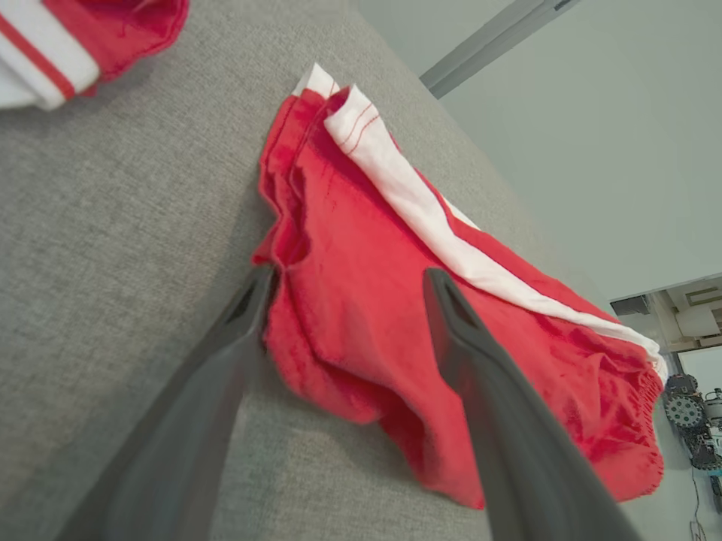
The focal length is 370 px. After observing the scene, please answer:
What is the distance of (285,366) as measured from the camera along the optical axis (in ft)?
0.361

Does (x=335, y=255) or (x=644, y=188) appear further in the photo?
(x=644, y=188)

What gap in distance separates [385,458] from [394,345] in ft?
0.141

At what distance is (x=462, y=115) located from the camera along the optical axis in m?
0.664

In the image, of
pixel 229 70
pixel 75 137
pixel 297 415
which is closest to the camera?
pixel 75 137

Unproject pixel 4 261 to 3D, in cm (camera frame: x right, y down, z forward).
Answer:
(-8.1, -0.2, 7.6)

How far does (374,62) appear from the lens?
0.789ft

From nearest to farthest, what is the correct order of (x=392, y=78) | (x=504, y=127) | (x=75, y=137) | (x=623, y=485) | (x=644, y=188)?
(x=75, y=137), (x=623, y=485), (x=392, y=78), (x=504, y=127), (x=644, y=188)

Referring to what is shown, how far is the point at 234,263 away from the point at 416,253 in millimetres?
96

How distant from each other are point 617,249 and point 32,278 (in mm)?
1134

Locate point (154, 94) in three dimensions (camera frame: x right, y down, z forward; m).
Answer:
(-0.067, -0.058, 0.113)

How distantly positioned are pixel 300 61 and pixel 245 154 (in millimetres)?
75

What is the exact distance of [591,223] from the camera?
0.878 meters

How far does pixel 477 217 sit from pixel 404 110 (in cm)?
9.1

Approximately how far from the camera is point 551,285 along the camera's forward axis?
248mm

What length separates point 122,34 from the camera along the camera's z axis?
3.48 inches

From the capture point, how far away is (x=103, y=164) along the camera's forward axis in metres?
0.096

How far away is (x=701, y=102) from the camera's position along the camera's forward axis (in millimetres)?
608

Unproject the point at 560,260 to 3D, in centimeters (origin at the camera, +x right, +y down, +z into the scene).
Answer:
(22.1, -1.2, 42.1)

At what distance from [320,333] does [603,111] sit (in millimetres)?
736

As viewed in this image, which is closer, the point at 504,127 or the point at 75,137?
the point at 75,137

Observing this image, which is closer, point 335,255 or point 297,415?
point 297,415

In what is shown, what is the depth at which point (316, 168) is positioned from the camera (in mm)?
146
